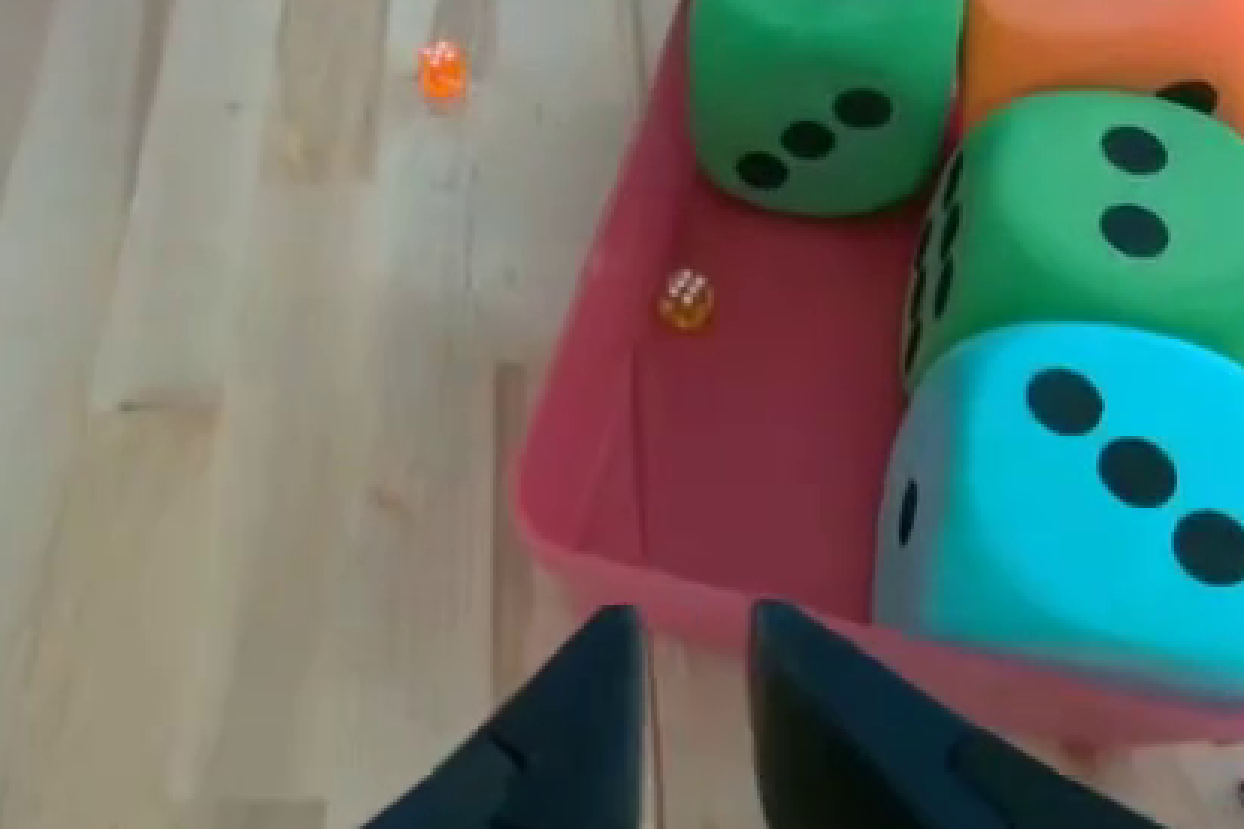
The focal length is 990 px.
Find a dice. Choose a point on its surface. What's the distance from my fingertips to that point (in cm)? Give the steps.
Where the fingertips would meet: pixel (714, 662), depth ≈ 10.9 cm
Dice: pixel (821, 25), depth ≈ 27.2 cm
Ahead = object depth − fingertip depth = 27.2 − 10.9 = 16.3 cm
Right of the fingertips ≈ 4.6 cm
Down from the fingertips ≈ -14.8 cm
Distance = √(ahead² + right² + down²) = √(16.3² + 4.6² + (-14.8)²) = 22.5 cm
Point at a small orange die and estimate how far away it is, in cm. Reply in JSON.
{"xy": [688, 301], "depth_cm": 31.7}
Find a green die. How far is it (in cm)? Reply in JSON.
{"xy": [1103, 222], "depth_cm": 24.2}
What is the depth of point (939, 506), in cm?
22.3
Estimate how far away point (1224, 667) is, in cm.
19.9
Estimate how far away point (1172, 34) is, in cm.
25.6
